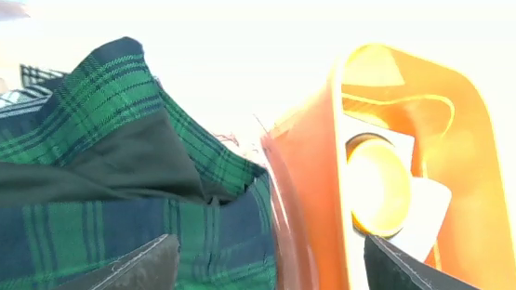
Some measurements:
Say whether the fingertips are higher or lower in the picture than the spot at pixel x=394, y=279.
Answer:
The fingertips are higher in the picture.
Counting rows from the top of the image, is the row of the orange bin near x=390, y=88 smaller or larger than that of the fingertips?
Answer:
The row number is smaller for the orange bin near x=390, y=88.
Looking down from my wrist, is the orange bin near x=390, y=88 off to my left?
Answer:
No
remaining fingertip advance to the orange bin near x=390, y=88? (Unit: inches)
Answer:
The orange bin near x=390, y=88: 13.2 in.
